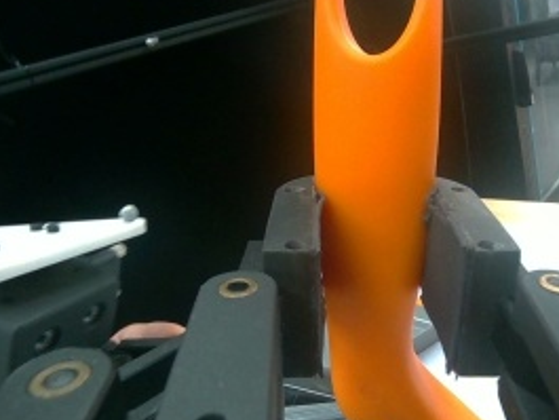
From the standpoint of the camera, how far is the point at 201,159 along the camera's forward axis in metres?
1.154

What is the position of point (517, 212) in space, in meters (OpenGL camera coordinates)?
(0.306, -0.002, -0.556)

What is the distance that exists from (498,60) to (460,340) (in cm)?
152.2

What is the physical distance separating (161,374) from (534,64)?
5.786 ft

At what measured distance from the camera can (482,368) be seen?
76 millimetres

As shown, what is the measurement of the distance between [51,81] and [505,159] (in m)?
1.297

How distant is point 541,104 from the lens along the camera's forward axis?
156.0 cm

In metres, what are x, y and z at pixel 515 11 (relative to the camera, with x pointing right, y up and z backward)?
(0.752, 0.634, -1.387)

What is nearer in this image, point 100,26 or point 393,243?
point 393,243

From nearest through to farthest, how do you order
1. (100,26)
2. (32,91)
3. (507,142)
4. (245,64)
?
(32,91)
(100,26)
(245,64)
(507,142)

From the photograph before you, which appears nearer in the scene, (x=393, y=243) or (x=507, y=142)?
(x=393, y=243)

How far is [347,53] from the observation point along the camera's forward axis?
0.080 meters

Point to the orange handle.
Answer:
(376, 180)

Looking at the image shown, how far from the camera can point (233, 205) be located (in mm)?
1212

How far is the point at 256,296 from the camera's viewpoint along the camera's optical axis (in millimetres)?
69

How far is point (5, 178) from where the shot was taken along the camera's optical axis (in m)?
0.915

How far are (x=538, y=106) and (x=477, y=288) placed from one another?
177.6 centimetres

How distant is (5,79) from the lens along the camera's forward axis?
2.926ft
